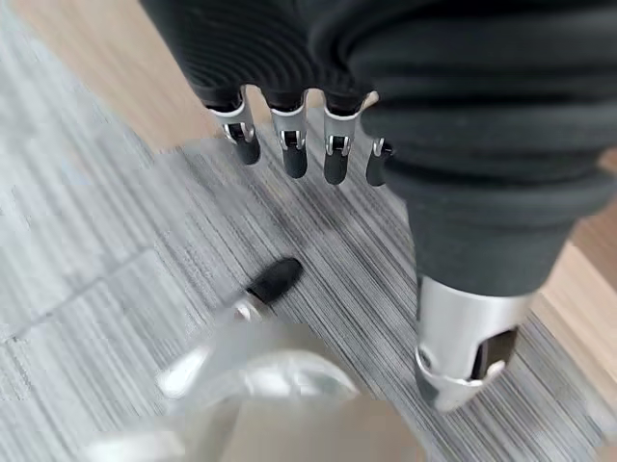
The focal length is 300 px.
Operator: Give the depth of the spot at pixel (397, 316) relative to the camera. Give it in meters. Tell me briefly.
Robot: Maybe 0.578 m.
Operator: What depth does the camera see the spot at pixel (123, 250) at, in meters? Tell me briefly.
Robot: 0.598 m or so.
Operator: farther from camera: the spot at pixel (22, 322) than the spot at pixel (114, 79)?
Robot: yes
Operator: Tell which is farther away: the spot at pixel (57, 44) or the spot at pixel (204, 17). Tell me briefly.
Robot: The spot at pixel (57, 44), by depth.
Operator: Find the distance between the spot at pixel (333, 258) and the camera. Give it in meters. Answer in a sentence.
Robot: The depth is 0.596 m.
